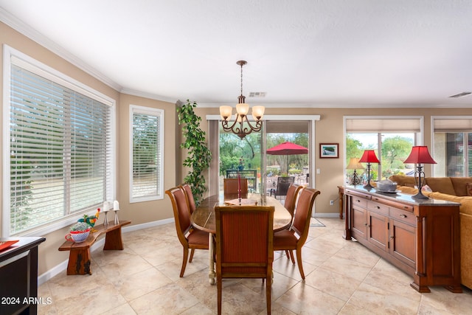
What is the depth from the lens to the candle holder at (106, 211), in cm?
289.8
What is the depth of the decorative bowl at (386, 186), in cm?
277.7
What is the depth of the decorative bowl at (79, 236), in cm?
242.0
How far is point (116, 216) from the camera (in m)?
3.094
